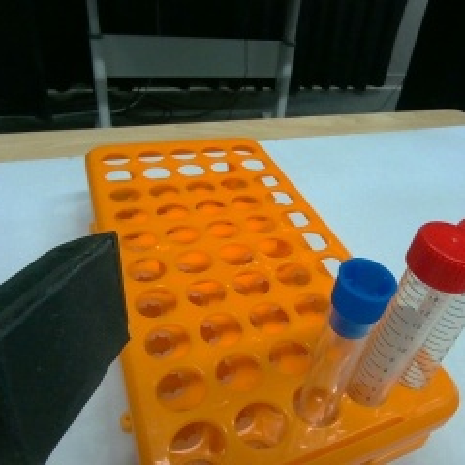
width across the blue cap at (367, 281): 0.014 m
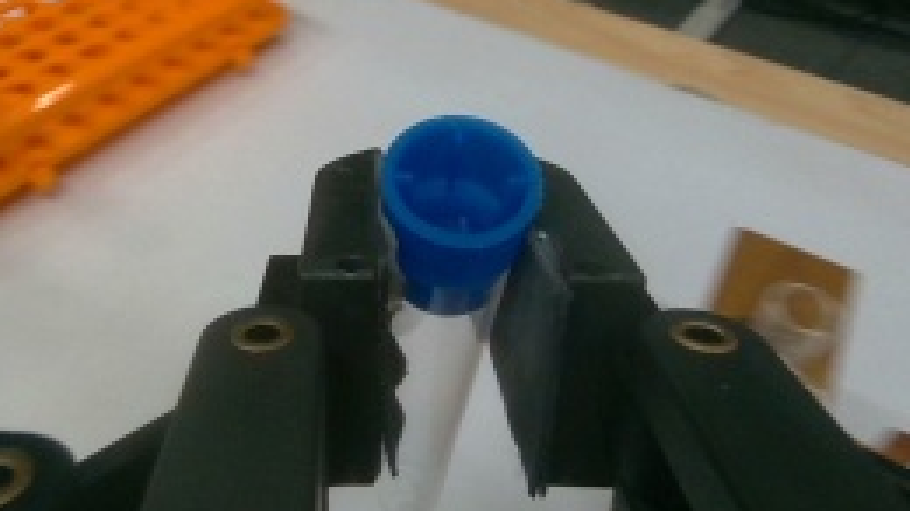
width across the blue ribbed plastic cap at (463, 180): 0.017 m
